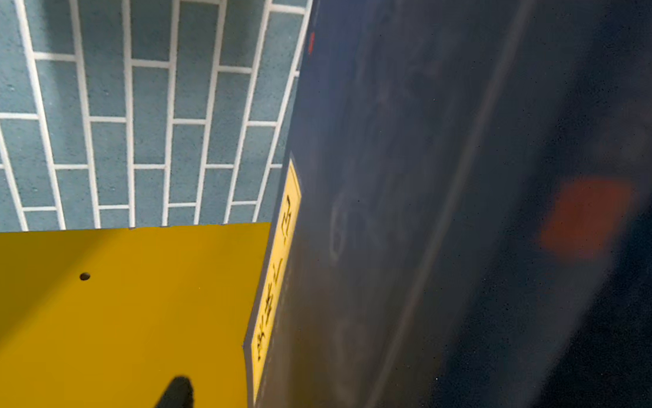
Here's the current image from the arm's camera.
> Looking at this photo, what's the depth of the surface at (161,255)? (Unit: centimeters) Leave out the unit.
25.0
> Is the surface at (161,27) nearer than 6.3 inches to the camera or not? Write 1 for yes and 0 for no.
0
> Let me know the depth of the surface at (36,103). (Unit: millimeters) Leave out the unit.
334
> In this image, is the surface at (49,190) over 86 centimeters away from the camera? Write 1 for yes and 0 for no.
0
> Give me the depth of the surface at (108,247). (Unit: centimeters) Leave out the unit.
24.0
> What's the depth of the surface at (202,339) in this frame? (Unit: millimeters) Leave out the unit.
222
